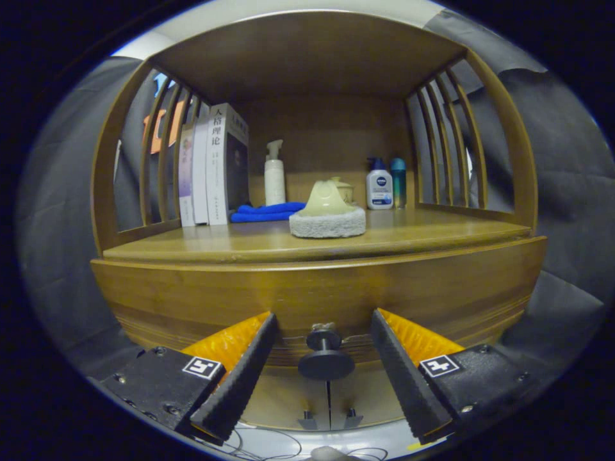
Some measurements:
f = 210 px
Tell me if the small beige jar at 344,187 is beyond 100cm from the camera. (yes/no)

no

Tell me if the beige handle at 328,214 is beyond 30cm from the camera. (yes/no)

no

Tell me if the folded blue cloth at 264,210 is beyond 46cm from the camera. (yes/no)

no

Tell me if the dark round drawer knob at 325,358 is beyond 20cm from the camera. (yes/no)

no

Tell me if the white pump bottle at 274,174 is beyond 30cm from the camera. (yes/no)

yes

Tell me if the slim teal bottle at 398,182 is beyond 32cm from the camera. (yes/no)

yes

